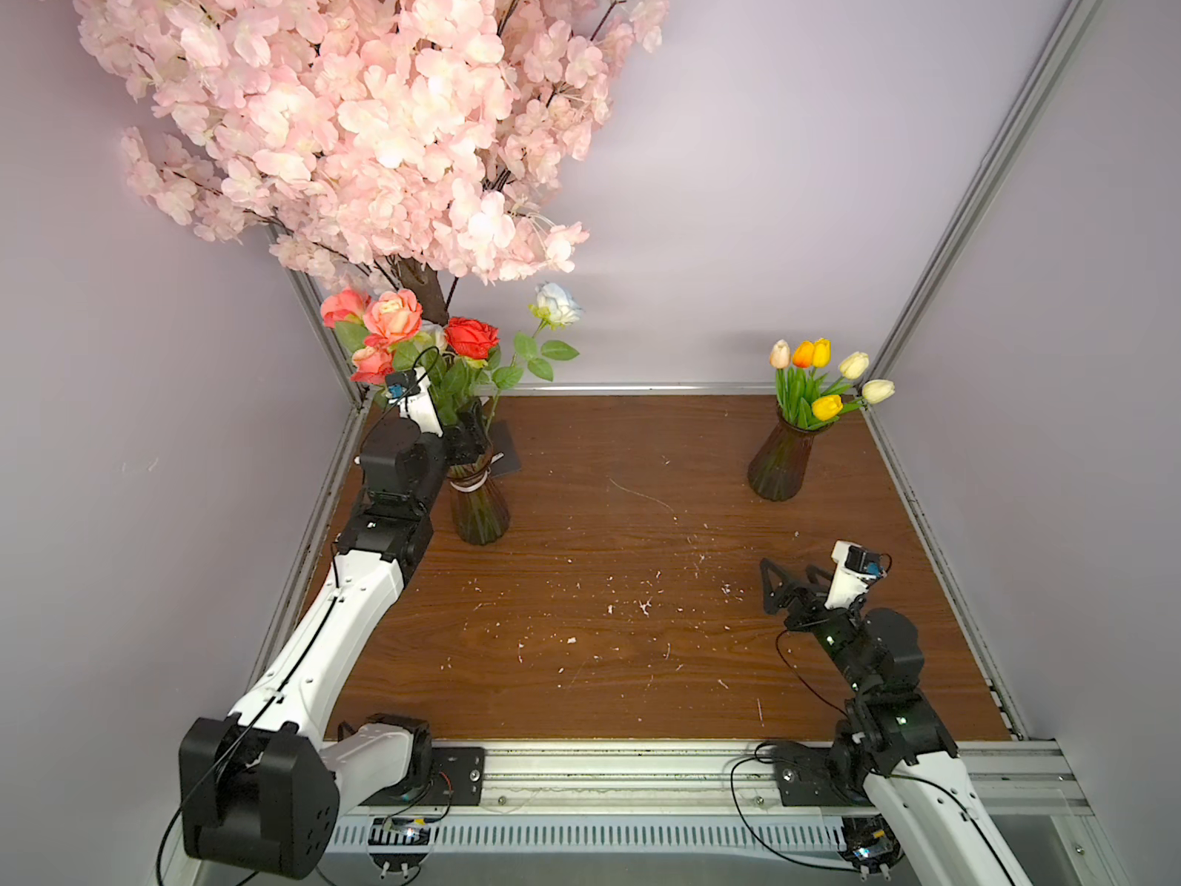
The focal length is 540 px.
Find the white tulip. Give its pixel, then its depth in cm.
(875, 389), 83.1 cm
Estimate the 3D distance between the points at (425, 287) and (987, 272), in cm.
92.2
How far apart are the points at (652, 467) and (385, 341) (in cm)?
60.8
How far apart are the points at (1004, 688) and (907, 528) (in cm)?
28.2
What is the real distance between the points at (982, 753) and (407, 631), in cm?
88.6
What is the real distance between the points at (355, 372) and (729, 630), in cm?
70.3
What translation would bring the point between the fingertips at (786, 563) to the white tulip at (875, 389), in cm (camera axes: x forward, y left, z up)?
1.4, -14.4, 26.6
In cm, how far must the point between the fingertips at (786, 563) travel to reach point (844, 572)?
11.0
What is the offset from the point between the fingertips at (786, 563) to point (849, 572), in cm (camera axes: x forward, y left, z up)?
-10.9, -4.2, 1.5
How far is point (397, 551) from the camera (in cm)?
55.0
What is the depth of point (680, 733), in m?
0.789
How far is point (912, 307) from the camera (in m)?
1.059
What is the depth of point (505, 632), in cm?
88.3
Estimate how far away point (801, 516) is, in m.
1.019
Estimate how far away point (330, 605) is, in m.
0.495
